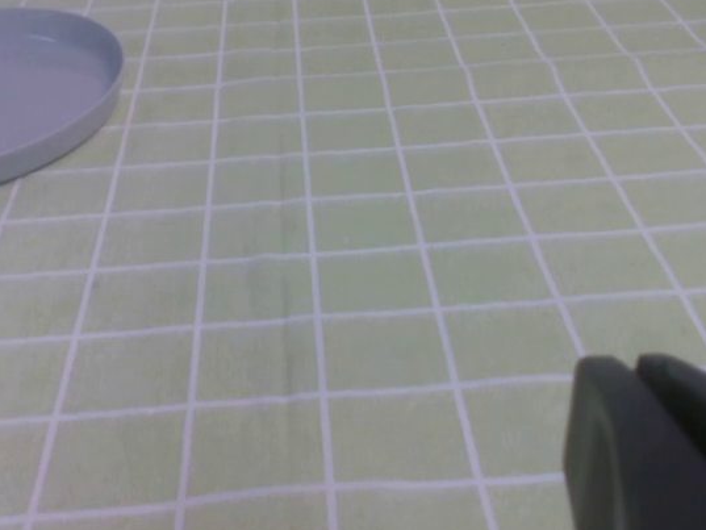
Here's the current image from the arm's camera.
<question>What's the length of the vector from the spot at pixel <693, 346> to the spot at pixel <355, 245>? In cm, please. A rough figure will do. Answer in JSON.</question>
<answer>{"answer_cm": 15}</answer>
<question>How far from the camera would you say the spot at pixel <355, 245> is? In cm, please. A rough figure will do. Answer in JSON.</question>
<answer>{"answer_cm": 37}</answer>
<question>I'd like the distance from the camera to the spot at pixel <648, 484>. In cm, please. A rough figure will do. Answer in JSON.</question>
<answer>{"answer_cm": 8}</answer>
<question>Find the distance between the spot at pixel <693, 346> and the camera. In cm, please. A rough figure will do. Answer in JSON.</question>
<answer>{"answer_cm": 32}</answer>
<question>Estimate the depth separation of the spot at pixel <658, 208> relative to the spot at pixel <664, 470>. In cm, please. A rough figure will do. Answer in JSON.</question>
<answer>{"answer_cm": 30}</answer>
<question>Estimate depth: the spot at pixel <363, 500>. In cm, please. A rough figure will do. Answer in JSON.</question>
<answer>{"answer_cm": 27}</answer>
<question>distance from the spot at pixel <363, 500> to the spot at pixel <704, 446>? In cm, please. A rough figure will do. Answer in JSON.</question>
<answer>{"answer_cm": 19}</answer>
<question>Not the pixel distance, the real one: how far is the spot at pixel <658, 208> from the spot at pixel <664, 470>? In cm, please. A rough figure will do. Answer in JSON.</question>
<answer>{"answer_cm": 33}</answer>
